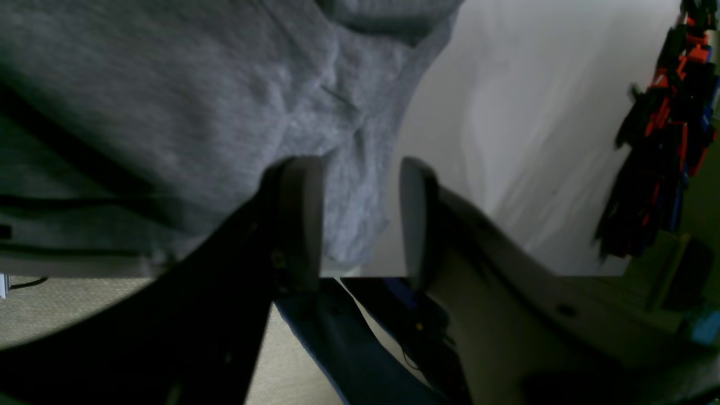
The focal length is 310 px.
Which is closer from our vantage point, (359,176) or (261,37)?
(261,37)

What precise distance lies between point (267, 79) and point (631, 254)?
636mm

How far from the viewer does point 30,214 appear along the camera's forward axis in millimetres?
130

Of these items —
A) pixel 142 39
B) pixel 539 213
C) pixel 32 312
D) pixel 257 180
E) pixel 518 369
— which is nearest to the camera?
pixel 518 369

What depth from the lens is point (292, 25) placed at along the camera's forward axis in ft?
0.543

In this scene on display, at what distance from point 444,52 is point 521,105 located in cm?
12.5

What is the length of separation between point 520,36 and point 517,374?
29.9 centimetres

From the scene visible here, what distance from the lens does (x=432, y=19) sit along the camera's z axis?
21.4cm

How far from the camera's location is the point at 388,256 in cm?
26.7

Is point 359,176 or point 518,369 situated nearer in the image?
point 518,369

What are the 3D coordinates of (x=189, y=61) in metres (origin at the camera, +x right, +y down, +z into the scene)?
(-0.081, -0.067, 0.144)

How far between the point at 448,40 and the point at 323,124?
118 millimetres

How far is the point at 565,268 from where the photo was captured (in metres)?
0.523

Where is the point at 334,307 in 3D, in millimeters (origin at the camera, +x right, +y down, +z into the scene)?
(-72, 291, 856)

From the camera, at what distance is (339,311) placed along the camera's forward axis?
841mm

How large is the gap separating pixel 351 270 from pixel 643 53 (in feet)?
1.735

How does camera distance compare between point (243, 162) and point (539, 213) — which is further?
point (539, 213)

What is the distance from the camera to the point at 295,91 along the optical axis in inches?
6.99

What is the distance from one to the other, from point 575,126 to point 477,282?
0.412 meters

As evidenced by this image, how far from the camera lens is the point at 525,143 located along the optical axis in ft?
1.090

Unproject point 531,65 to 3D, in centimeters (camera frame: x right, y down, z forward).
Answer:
(16.4, -13.2, 29.5)

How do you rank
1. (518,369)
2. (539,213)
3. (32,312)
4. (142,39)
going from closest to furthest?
(518,369) → (142,39) → (539,213) → (32,312)

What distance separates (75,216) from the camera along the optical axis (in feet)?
0.459
